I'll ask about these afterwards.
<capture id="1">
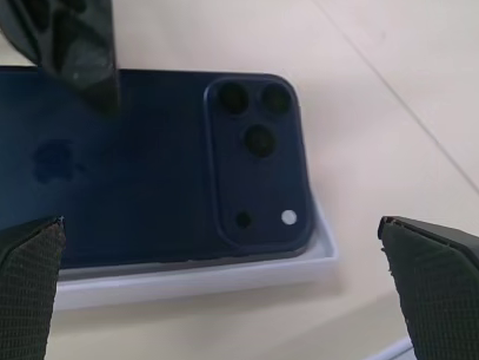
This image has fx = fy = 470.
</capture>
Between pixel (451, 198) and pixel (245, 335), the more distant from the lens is pixel (451, 198).
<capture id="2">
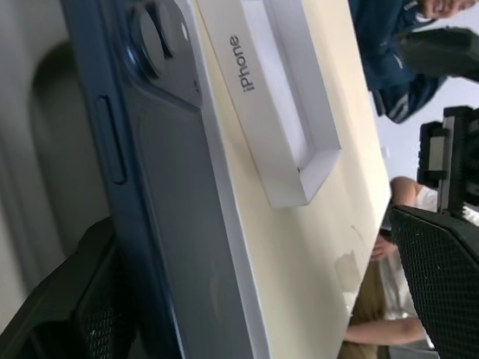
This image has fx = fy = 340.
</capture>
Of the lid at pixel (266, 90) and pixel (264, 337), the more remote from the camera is the lid at pixel (266, 90).
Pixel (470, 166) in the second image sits 0.176 meters from the camera.
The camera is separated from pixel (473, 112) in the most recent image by 0.178 meters.
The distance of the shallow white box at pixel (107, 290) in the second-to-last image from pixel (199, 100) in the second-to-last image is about 0.084 meters.
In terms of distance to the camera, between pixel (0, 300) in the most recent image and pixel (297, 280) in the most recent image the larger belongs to pixel (297, 280) in the most recent image.
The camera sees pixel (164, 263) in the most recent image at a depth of 0.066 meters.
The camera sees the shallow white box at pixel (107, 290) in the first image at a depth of 0.169 meters.
